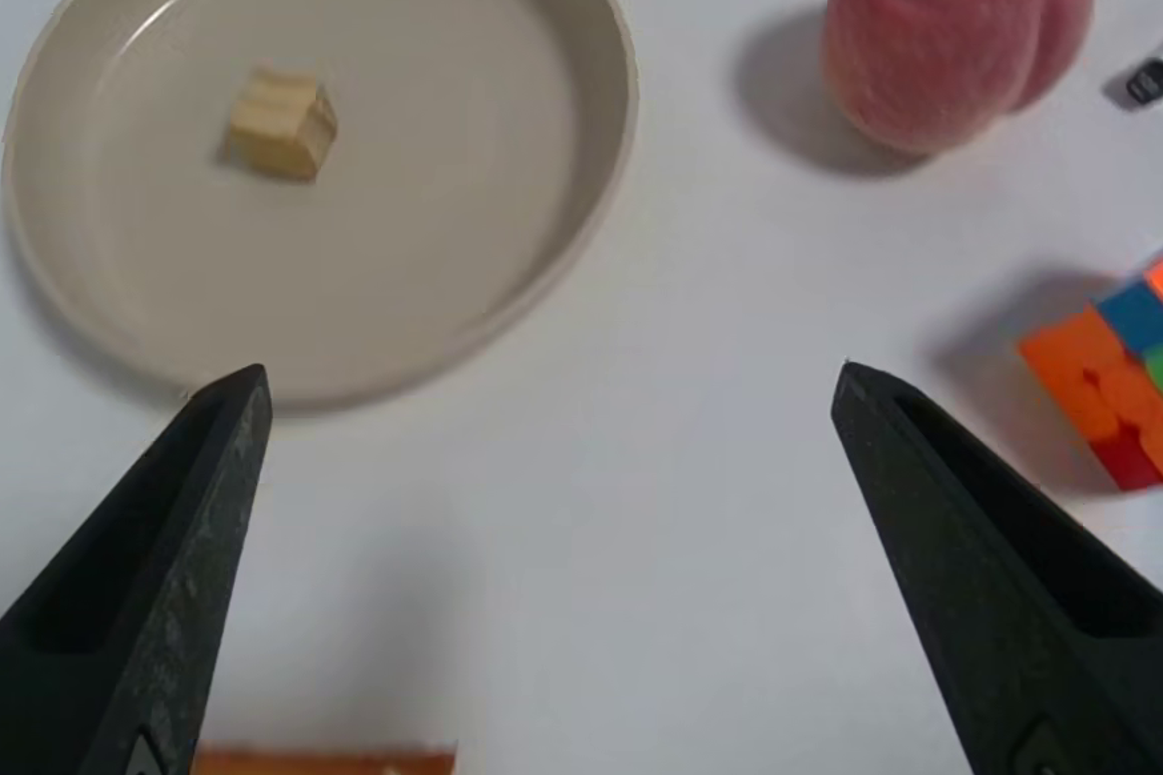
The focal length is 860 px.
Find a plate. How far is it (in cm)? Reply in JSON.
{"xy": [488, 197], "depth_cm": 30.5}
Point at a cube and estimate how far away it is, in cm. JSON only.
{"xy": [283, 123], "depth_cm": 29.3}
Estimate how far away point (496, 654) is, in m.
0.25
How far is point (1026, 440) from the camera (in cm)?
25.9
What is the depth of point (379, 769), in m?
0.22
